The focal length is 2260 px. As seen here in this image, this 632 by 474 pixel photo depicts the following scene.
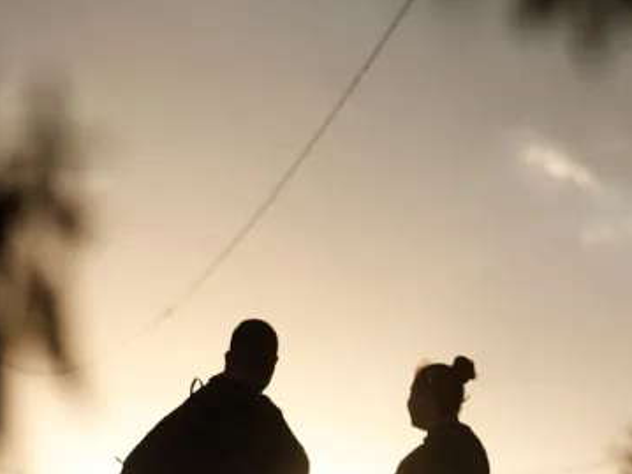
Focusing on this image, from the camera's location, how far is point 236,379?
7.54 m

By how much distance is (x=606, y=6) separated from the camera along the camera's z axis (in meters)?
4.76

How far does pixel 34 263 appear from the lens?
1419 inches

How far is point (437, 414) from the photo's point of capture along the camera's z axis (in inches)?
315

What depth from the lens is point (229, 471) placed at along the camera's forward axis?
7383mm
